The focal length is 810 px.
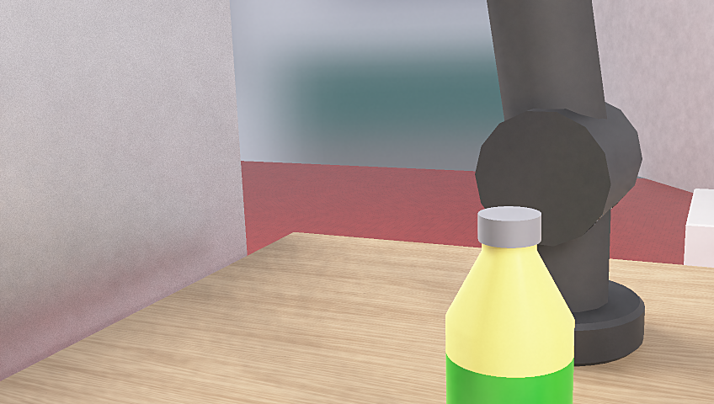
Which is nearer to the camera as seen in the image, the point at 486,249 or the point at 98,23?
the point at 486,249

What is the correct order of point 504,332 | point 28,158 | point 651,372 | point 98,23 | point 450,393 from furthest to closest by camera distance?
point 98,23
point 28,158
point 651,372
point 450,393
point 504,332

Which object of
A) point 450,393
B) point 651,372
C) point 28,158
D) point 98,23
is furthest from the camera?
point 98,23

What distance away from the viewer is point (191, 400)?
592mm

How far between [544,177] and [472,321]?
0.836 ft

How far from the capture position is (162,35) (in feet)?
3.023

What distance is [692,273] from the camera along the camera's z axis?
83.4 cm

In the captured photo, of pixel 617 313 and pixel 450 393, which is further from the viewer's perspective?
pixel 617 313

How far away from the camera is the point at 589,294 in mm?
641

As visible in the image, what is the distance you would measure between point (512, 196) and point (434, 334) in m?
0.151

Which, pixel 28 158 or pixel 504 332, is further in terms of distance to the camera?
pixel 28 158

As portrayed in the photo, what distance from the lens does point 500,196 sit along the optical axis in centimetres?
62.7

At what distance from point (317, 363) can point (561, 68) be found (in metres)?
0.298

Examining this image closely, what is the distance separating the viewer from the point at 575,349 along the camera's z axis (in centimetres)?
61.7

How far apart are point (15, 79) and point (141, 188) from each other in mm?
206

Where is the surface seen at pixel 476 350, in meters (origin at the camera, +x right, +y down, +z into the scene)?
(0.056, 0.069, 0.376)

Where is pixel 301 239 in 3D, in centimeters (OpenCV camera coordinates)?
(-7.1, 4.7, 102.1)

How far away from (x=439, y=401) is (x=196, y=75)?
56.5 centimetres

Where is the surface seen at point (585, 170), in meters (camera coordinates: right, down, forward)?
(0.167, -0.023, 0.589)

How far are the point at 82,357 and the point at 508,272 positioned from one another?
438 mm

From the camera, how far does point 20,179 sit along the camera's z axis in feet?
2.453

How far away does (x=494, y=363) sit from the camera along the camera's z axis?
0.372 meters

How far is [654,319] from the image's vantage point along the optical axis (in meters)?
0.713
